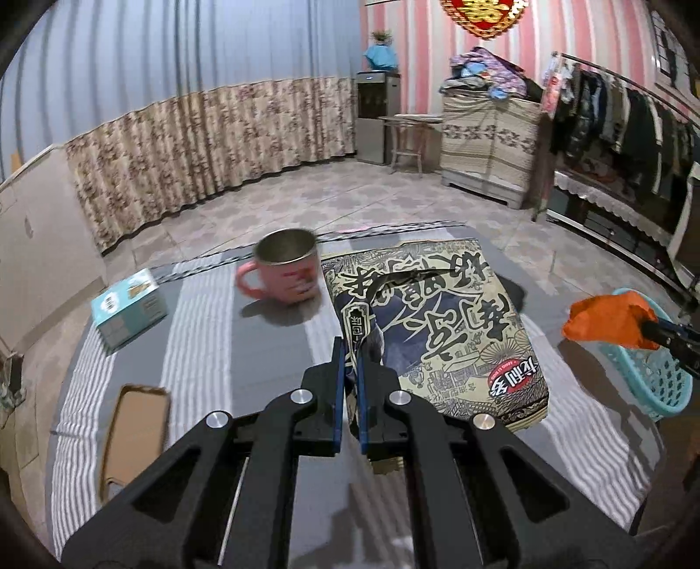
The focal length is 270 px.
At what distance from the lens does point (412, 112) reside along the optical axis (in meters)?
2.407

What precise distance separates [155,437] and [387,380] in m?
0.240

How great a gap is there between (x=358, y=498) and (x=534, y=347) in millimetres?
245

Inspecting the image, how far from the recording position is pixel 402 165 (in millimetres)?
2574

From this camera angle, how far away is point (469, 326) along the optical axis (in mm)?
116

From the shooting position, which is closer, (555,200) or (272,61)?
(555,200)

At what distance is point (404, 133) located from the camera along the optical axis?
7.906ft

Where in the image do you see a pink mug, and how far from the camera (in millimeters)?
[285,272], 281 millimeters

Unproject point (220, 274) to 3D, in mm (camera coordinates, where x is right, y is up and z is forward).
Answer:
(-194, 6, 374)

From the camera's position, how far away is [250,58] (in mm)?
1630

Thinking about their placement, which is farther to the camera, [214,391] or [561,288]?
[561,288]

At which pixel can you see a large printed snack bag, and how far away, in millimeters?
(442, 324), 117 millimeters

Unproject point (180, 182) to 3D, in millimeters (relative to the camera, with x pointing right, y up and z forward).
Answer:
(-1370, 771, 1772)

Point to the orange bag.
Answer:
(608, 321)

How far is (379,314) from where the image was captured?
120 mm

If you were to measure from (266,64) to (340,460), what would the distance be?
2.685m

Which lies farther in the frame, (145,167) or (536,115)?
(145,167)

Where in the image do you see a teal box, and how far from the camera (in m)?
(129, 308), 0.259 m

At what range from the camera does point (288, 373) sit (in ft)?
0.809

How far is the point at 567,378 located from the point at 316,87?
289.4cm

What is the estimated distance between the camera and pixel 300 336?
0.284 meters
